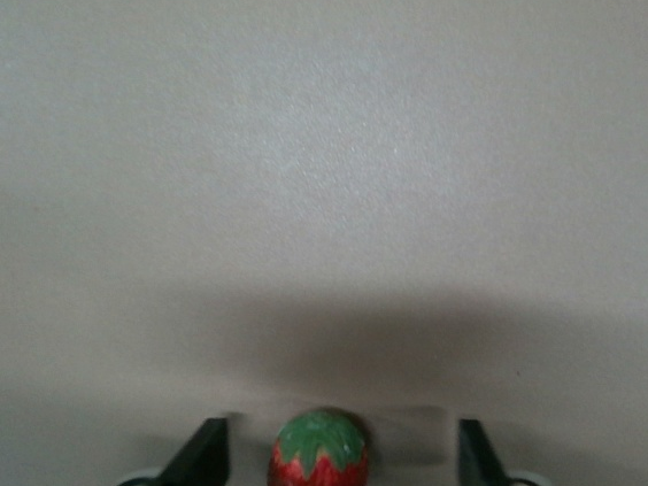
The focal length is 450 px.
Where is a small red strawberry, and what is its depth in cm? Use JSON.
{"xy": [317, 468], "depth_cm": 13.4}
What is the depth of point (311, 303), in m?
0.150
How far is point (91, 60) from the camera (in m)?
0.148
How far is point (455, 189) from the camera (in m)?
0.146
